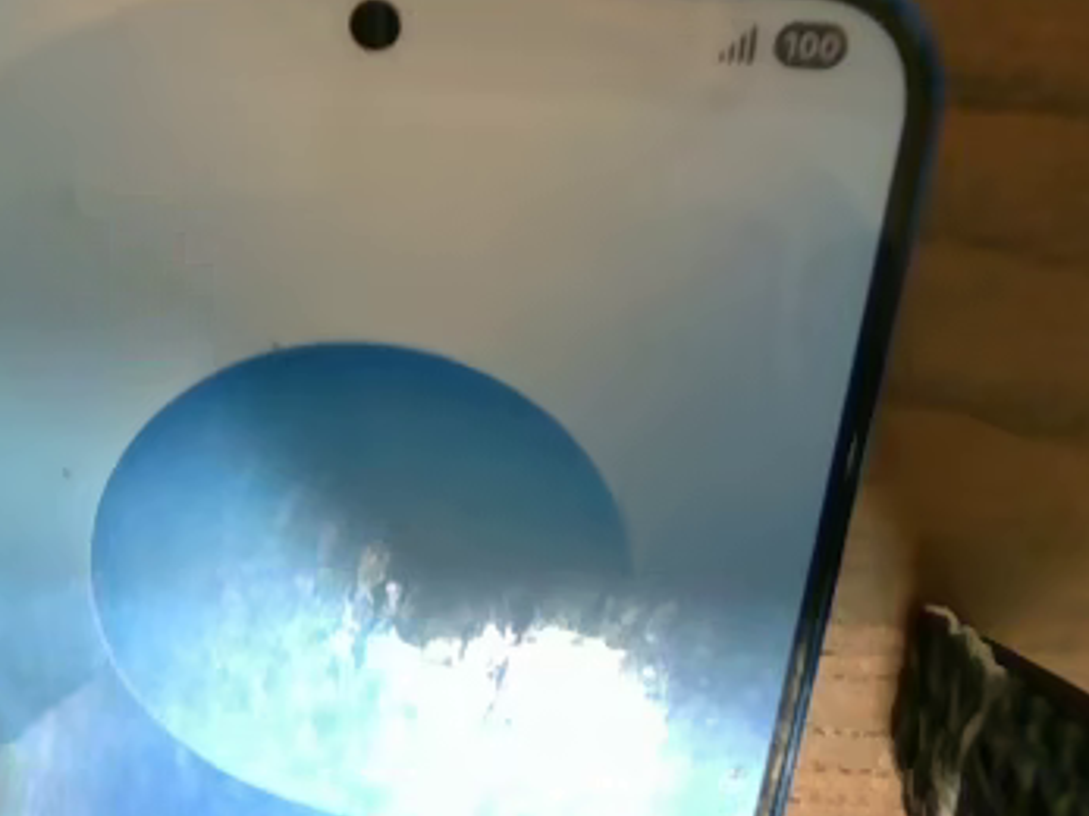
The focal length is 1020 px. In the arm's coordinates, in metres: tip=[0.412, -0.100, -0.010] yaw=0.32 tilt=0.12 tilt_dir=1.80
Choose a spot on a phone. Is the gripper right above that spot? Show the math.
Phone: pixel (387, 236)
Spot straight below the gripper: (416, 690)
Gap right in the picture ~ -0.003 m
Gap up in the picture ~ 0.046 m
Picture right, in the arm's axes = (cos(yaw), sin(yaw)) = (cos(0.32), sin(0.32)) = (0.949, 0.315)
Picture up, in the arm's axes = (-sin(yaw), cos(yaw)) = (-0.315, 0.949)
Move = gap right * picture right + gap up * picture up = -0.003 * (0.949, 0.315) + 0.046 * (-0.315, 0.949) = (-0.017, 0.043) m
Target = tip + move = (0.412, -0.100) + (-0.017, 0.043) = (0.395, -0.057) m
Length of the move = sqrt((-0.017)**2 + 0.043**2) = 0.046 m
Lined up (within 0.02 m)? 0.046 >= 0.02, so no
